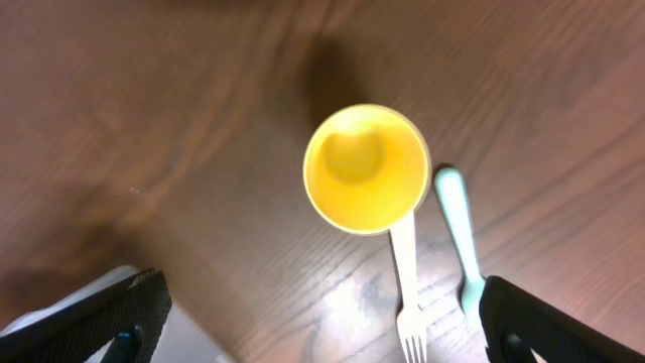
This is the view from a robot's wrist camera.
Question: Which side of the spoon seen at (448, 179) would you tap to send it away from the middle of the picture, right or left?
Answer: Left.

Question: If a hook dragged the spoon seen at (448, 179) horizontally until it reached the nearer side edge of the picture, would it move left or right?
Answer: Right.

